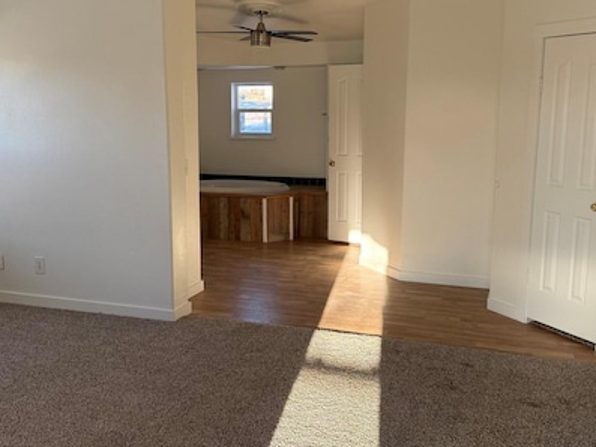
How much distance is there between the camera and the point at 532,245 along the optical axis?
13.1 ft

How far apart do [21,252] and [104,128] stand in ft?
4.01

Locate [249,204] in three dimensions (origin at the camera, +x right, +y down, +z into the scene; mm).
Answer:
(-566, -226, 6854)

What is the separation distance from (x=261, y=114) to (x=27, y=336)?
5.35m

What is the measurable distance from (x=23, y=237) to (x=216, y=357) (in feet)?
6.39

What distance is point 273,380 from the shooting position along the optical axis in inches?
125

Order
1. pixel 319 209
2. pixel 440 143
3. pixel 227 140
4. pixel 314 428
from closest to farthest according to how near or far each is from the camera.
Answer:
pixel 314 428, pixel 440 143, pixel 319 209, pixel 227 140

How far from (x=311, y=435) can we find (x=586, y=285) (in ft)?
6.88

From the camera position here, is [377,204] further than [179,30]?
Yes

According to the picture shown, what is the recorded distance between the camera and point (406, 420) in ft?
9.10

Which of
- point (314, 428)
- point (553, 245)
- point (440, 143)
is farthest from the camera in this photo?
point (440, 143)

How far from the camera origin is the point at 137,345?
143 inches

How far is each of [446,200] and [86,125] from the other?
117 inches

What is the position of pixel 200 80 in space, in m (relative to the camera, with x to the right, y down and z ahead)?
(-1.44, -2.12, 8.52)

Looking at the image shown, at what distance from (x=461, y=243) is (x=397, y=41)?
1842 millimetres

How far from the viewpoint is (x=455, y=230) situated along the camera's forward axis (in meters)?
5.05

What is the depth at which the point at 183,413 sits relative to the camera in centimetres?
283

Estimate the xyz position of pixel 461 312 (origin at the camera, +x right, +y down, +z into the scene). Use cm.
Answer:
(121, 65, 436)

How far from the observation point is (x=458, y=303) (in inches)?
180

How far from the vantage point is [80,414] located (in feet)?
9.24

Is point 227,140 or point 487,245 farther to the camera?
point 227,140

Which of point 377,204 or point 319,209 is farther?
point 319,209

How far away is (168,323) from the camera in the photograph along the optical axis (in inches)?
159
